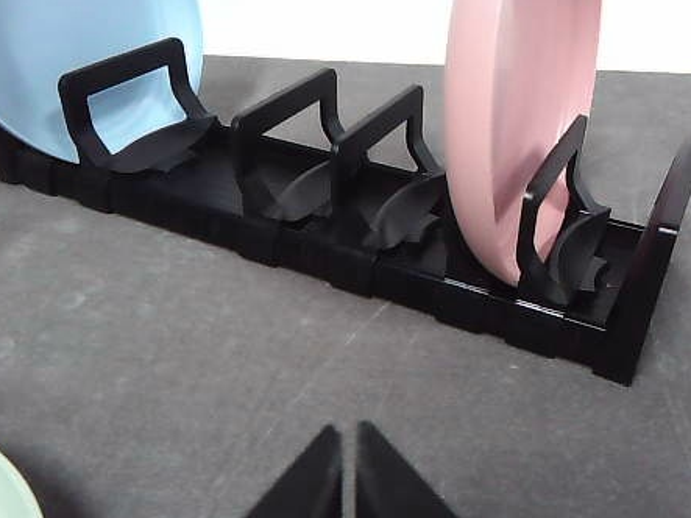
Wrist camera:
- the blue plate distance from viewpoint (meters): 0.447
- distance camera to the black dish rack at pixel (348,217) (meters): 0.361
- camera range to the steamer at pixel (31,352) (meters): not visible
